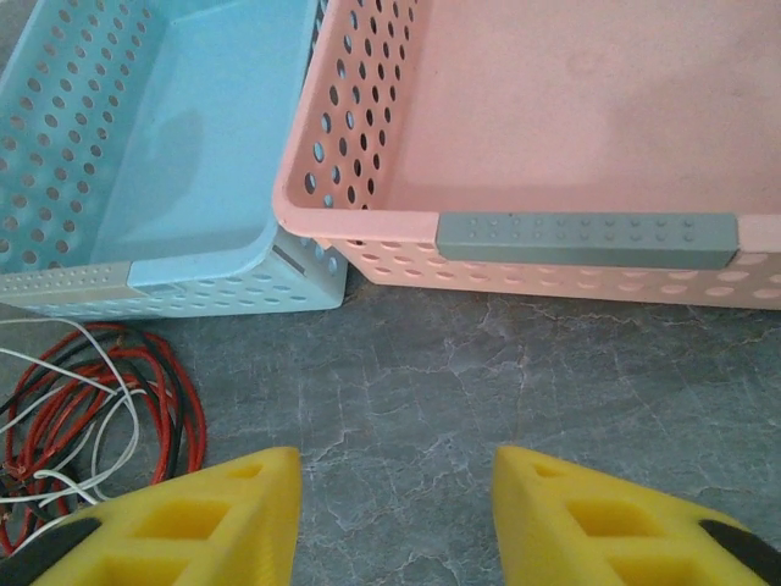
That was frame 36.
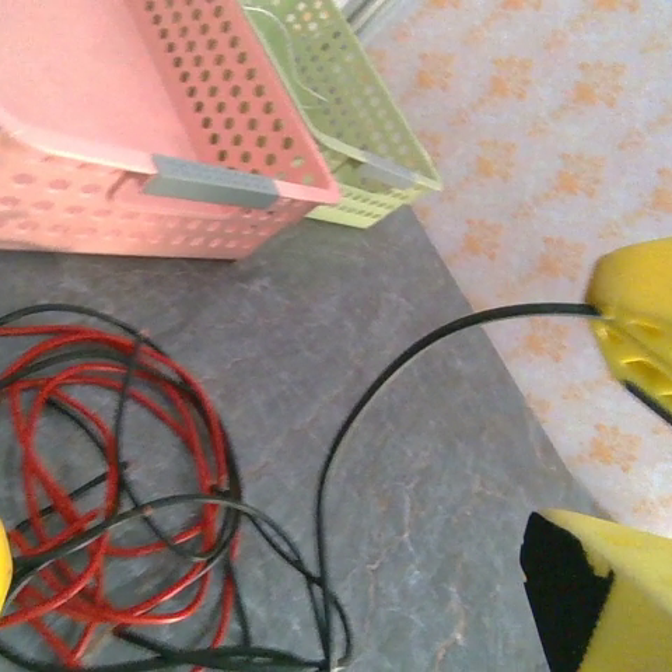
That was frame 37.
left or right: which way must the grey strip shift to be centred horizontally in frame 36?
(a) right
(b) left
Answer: (b) left
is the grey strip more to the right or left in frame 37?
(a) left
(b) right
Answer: (a) left
